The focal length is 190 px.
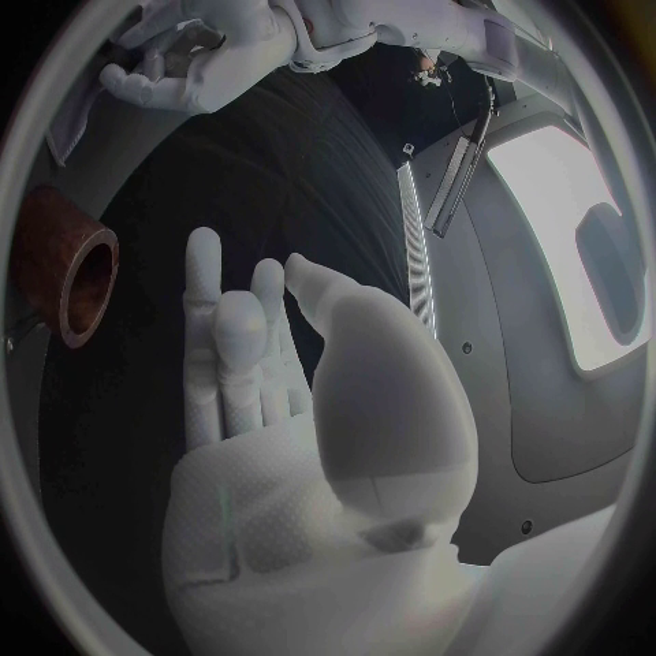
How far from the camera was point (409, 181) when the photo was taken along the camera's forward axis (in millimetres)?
2072

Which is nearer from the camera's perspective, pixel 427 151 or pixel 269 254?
pixel 269 254

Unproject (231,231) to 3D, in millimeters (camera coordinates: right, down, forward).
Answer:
(-335, -284, 599)

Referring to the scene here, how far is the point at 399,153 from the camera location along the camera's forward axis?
7.198 feet

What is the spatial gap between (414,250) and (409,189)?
887 millimetres

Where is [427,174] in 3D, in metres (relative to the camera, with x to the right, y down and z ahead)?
(1.385, -1.625, 1.888)

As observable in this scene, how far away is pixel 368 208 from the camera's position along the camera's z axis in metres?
1.36

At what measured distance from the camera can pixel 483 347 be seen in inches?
40.52

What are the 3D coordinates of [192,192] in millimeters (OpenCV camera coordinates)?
(-470, -392, 498)

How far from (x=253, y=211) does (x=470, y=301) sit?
157.0 centimetres

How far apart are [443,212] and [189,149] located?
100.3 centimetres

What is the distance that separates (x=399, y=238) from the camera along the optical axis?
174.1cm

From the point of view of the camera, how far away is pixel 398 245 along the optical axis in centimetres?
166.7

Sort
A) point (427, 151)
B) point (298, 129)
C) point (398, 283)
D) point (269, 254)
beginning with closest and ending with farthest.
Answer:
point (269, 254), point (298, 129), point (398, 283), point (427, 151)

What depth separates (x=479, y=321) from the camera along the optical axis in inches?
43.28

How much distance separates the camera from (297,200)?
841 millimetres

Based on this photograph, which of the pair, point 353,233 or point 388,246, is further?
point 388,246

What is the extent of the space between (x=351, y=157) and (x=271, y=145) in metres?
0.91

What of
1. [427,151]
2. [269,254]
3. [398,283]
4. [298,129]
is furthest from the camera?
[427,151]

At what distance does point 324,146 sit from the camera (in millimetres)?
1100

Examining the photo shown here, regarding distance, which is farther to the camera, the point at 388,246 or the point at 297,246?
the point at 388,246

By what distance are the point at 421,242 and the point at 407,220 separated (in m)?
0.35

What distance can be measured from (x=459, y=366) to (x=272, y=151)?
165.4cm
